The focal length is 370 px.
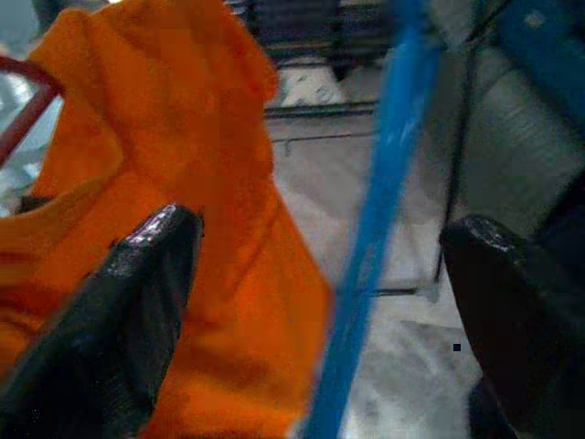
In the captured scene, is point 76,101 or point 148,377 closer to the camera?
point 148,377

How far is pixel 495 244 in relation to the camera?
0.253 feet

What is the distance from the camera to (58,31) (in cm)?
19.3

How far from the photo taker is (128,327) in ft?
0.199

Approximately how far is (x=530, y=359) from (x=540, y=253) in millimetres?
21

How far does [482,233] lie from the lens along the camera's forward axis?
0.082m

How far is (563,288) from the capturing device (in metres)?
0.064

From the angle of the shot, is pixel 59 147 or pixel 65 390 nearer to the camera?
pixel 65 390

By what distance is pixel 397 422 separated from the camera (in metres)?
0.712

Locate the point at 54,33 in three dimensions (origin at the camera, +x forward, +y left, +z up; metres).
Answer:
(0.193, 0.128, 0.097)

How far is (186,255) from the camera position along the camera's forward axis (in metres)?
0.088

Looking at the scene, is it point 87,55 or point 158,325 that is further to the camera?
point 87,55

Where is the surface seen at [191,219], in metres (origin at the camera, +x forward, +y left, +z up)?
(0.093, 0.026, -0.001)

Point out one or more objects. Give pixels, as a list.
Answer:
- blue hanger (376, 228)

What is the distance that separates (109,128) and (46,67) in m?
0.041

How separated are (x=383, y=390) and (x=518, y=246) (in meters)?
0.772

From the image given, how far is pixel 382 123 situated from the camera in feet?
0.351

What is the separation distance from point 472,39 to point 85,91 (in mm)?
611
